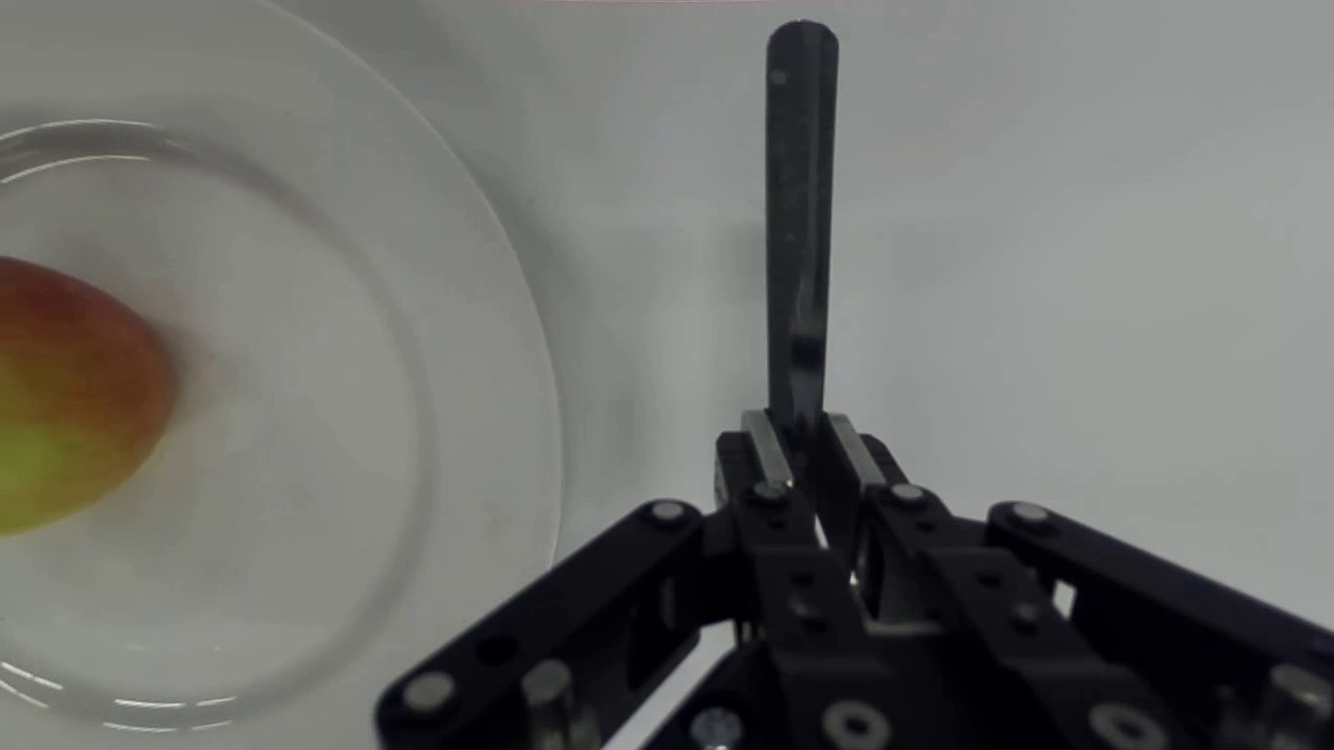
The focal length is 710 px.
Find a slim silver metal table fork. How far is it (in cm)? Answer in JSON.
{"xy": [801, 188], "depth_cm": 15.8}
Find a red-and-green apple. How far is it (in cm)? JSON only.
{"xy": [73, 396], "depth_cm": 16.3}
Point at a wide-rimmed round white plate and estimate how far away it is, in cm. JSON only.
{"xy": [485, 344], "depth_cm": 19.5}
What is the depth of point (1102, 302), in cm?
20.7
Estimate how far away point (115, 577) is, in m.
0.218
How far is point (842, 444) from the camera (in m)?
0.146
